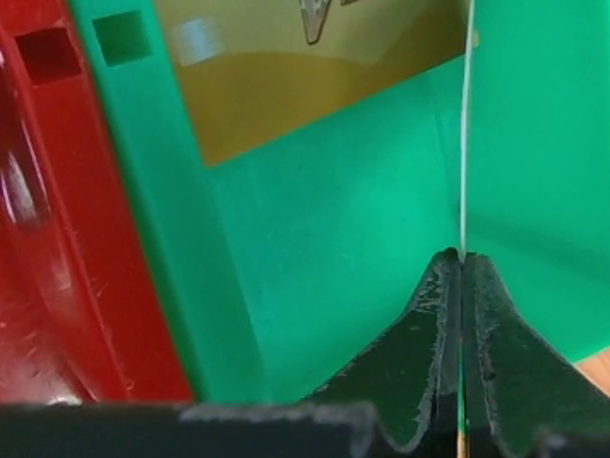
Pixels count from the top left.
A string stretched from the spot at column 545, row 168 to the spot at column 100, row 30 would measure 12.9 cm.
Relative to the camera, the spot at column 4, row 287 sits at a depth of 19.2 cm.
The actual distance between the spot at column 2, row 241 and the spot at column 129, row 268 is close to 7.7 cm.
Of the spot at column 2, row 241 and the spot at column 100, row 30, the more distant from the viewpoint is the spot at column 2, row 241.
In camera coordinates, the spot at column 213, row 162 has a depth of 17.3 cm.
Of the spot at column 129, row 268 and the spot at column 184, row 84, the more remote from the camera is the spot at column 184, row 84.
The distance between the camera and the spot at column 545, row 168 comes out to 19.7 cm.
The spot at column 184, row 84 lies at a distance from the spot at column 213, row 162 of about 1.8 cm.
